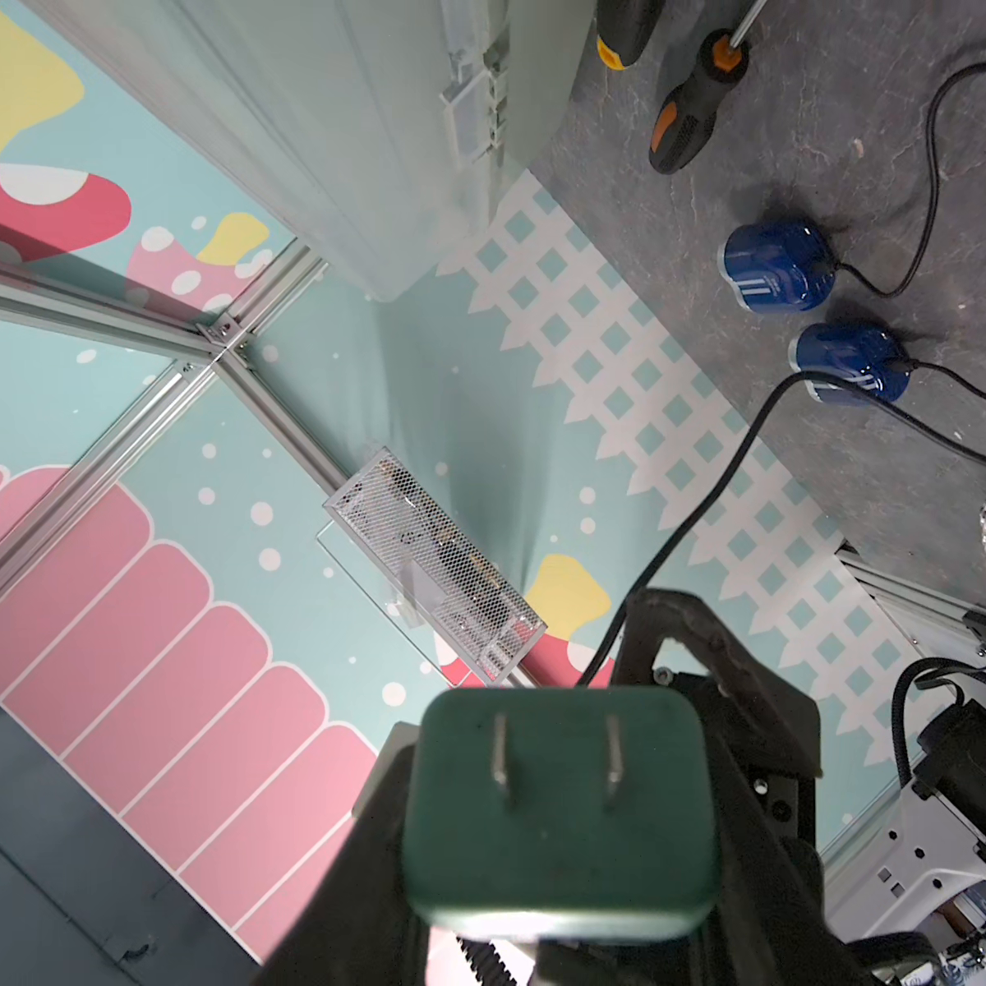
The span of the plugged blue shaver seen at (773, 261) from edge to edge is 0.065 m.
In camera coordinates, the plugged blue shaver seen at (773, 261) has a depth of 0.324 m.
